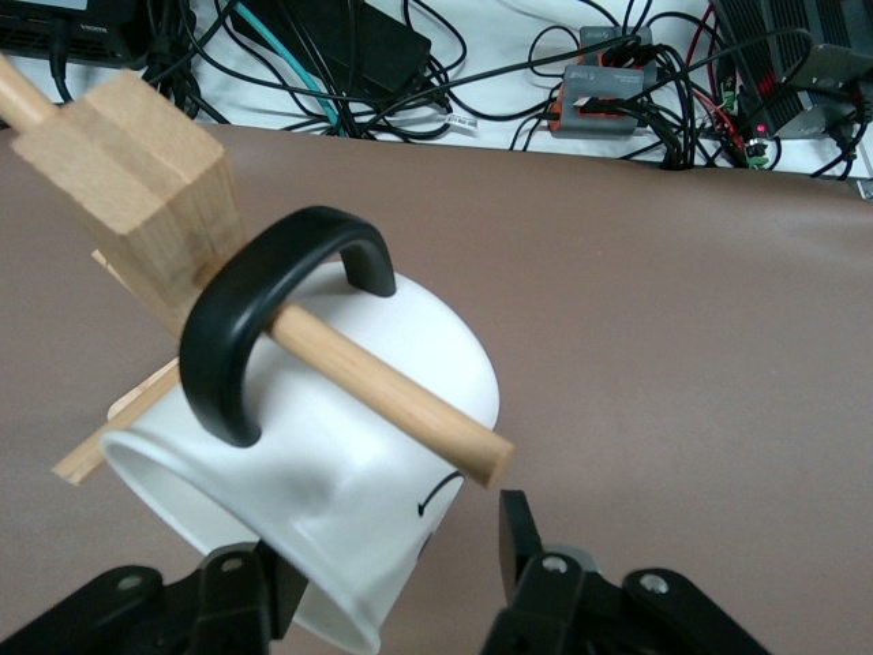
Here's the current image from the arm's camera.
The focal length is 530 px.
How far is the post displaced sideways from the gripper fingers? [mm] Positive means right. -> -43
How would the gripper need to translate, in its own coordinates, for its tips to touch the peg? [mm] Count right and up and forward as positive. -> -1, 55, -54
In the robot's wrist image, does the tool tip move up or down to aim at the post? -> up
